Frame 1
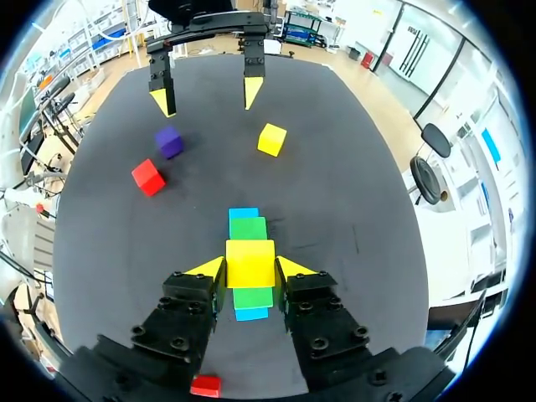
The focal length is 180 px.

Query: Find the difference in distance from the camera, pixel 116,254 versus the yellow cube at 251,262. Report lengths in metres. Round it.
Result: Around 0.05 m deeper.
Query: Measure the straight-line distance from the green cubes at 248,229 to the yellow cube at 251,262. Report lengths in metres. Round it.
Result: Close to 0.03 m.
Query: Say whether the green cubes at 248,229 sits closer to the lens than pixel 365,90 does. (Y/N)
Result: Y.
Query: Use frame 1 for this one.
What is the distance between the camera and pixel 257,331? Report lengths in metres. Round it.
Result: 0.15 m from the camera.
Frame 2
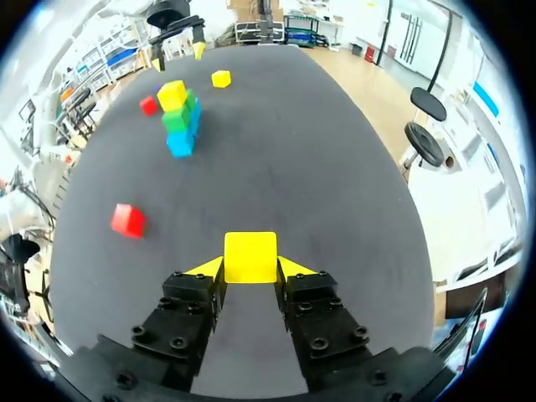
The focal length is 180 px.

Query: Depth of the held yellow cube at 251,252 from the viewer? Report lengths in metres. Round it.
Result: Looks like 0.10 m.
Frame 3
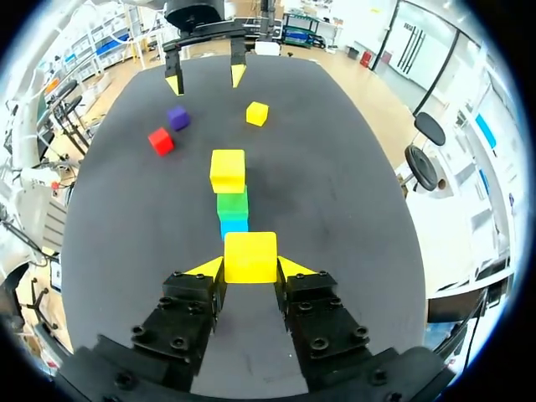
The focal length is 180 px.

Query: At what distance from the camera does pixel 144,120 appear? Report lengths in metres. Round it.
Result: Pixel 144,120 sits about 0.30 m away.
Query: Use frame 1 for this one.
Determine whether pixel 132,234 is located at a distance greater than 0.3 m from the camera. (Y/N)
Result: N.
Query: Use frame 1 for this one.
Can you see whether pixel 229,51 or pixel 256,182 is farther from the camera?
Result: Pixel 229,51 is farther.
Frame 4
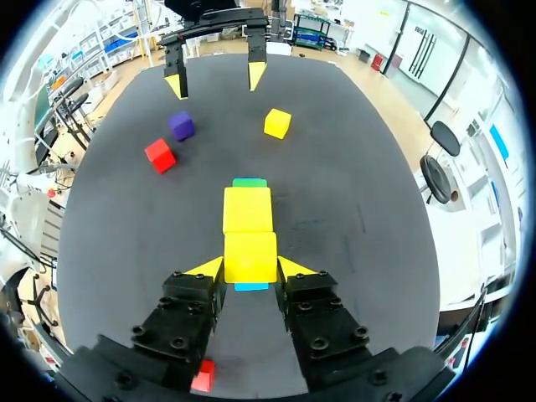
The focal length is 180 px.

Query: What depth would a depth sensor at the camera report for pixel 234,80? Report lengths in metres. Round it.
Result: Estimated at 0.34 m.
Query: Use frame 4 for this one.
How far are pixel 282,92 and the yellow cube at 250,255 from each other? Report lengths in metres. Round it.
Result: 0.34 m or so.
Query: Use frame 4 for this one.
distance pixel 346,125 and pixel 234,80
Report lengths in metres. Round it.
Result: It comes to 0.26 m.
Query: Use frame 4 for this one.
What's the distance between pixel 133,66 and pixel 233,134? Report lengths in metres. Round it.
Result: Around 3.89 m.
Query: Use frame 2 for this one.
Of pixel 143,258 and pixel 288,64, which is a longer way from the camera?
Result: My answer is pixel 288,64.
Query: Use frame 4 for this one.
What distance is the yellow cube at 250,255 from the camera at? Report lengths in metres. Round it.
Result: Approximately 0.09 m.
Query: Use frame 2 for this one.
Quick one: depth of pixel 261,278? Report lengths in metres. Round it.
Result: 0.10 m or so.
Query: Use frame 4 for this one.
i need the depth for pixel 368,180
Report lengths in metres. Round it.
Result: Close to 0.23 m.
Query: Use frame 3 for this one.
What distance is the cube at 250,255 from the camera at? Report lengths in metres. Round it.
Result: I'd say 0.10 m.
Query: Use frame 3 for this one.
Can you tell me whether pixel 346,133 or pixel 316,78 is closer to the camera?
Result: The nearer one is pixel 346,133.
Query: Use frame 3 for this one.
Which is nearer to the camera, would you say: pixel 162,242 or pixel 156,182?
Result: It's pixel 162,242.
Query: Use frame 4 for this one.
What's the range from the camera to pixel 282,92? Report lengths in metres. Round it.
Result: It's 0.32 m away.
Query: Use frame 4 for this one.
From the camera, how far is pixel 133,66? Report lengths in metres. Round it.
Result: Pixel 133,66 sits about 2.13 m away.
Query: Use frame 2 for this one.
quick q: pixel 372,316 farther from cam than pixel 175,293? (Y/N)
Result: Y.
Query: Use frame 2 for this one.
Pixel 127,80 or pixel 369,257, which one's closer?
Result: Pretty sure it's pixel 369,257.
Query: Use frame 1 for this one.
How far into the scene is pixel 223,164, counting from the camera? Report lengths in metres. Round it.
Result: 0.24 m from the camera.
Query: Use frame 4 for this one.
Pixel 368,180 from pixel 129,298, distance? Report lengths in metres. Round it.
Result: That's roughly 0.37 m.
